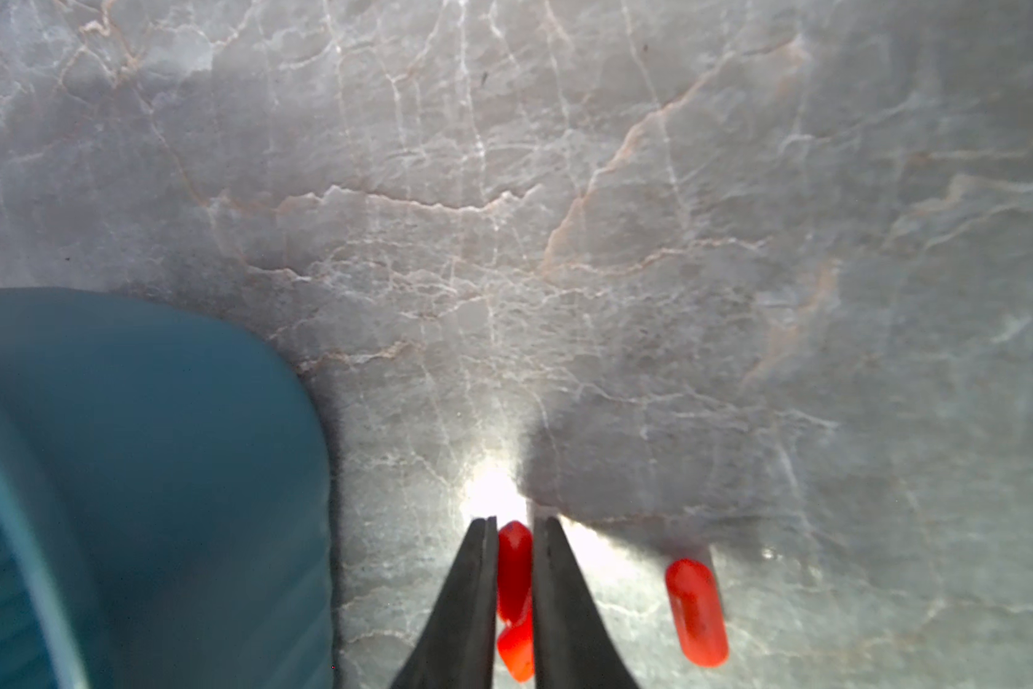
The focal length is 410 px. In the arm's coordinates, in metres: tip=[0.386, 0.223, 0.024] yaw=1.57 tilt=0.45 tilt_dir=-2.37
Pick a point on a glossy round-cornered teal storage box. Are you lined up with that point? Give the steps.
Glossy round-cornered teal storage box: at (123, 477)
Spot straight below the gripper: (510, 548)
Gap right in the picture: about -0.054 m
Gap up in the picture: about 0.028 m
Picture right, in the arm's axes = (cos(yaw), sin(yaw)) = (cos(1.57), sin(1.57)) = (0.001, 1.000)
Picture up, in the arm's axes = (-sin(yaw), cos(yaw)) = (-1.000, 0.001)
Move = gap right * picture right + gap up * picture up = -0.054 * (0.001, 1.000) + 0.028 * (-1.000, 0.001) = (-0.028, -0.054) m
Goal = tip + move = (0.386, 0.223) + (-0.028, -0.054) = (0.358, 0.169) m
Length of the move = sqrt((-0.028)^2 + (-0.054)^2) = 0.061 m
Lined up (within 0.02 m)? 0.061 >= 0.02, so no
